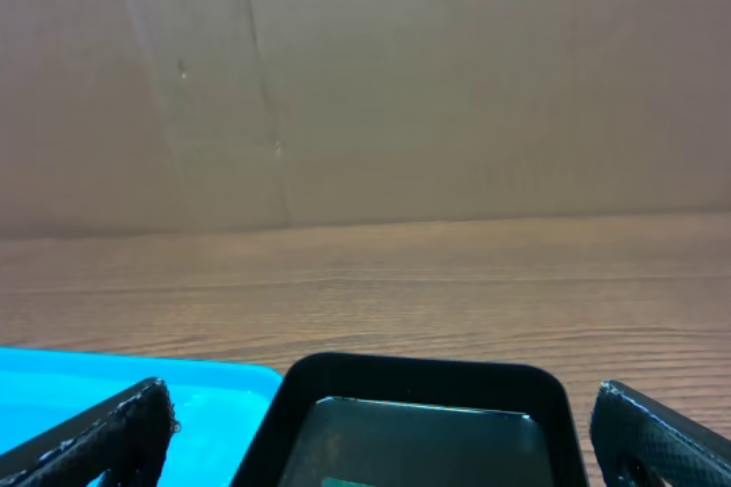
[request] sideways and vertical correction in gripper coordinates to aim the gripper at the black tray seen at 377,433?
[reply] 2 millimetres left, 173 millimetres down
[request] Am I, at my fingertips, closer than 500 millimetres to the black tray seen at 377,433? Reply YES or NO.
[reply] YES
